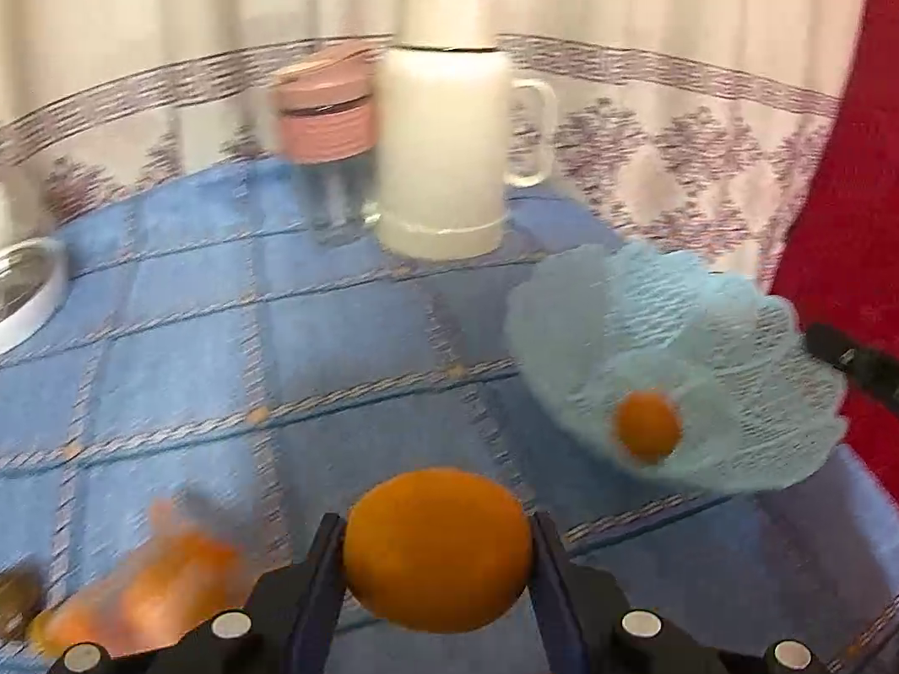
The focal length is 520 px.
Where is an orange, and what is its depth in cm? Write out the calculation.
Position in the image: (434, 542)
Edge pixels: (343, 550), (532, 550)
Apparent span = 532 - 343 = 189 px
Real span ≈ 3.9 cm
Depth = focal length * real span / apparent span = 520 * 3.9 / 189 = 10.7 cm
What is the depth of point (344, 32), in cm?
44.2
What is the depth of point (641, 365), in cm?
33.3
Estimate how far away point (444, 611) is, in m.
0.10
